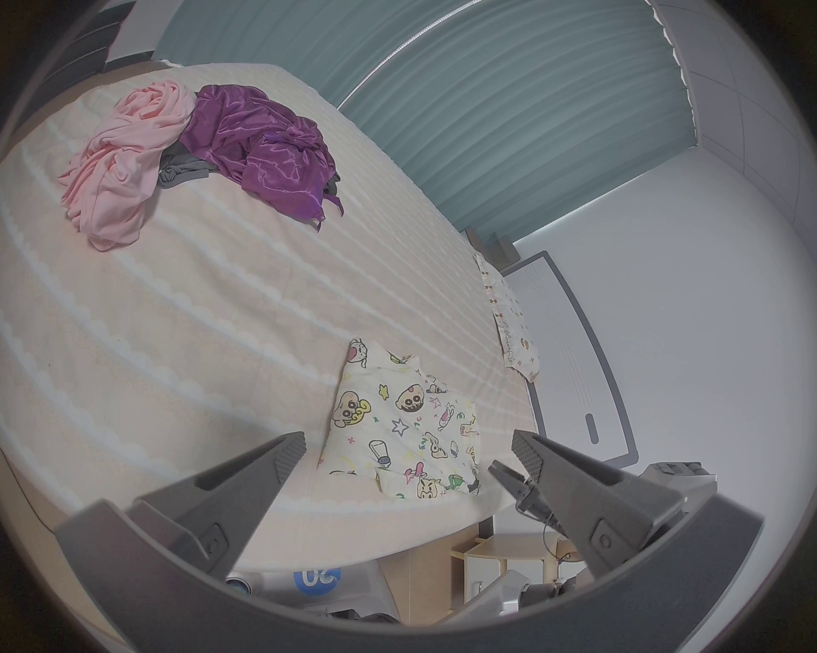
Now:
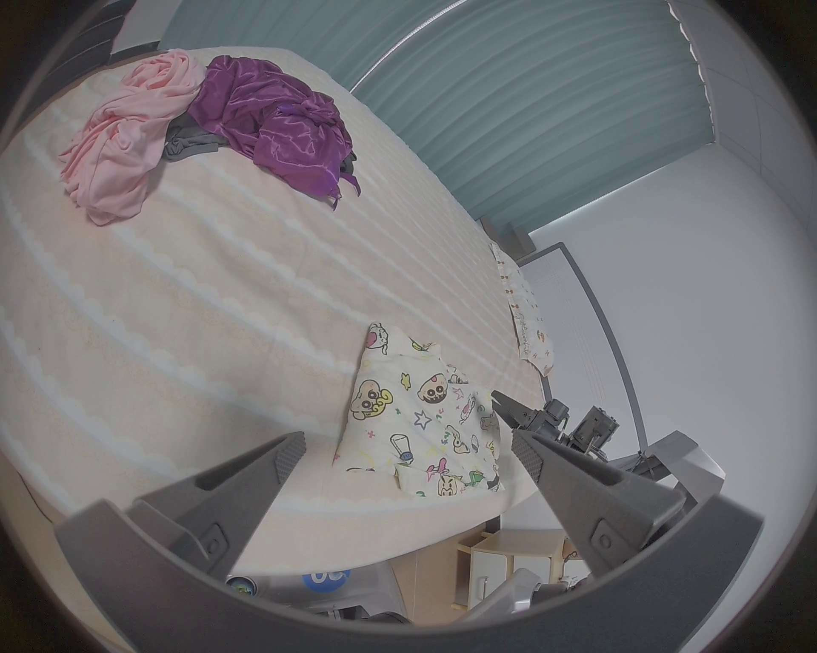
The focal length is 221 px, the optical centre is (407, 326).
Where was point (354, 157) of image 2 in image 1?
[337, 178]
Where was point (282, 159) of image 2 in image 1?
[268, 185]
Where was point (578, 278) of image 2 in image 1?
[562, 285]
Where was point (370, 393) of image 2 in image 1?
[350, 403]
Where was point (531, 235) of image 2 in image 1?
[515, 244]
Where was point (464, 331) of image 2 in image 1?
[445, 342]
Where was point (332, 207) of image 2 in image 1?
[316, 228]
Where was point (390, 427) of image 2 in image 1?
[369, 433]
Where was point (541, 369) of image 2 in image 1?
[527, 375]
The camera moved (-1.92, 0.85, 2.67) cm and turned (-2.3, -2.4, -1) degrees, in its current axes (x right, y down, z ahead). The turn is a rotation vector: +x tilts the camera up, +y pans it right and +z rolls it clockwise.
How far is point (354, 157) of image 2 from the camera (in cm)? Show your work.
Match in image 1: (337, 178)
Lens distortion: too large to triangulate
Depth ≈ 42.0 cm
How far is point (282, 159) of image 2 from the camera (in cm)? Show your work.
Match in image 1: (268, 185)
Lens distortion: too large to triangulate
Depth ≈ 24.9 cm
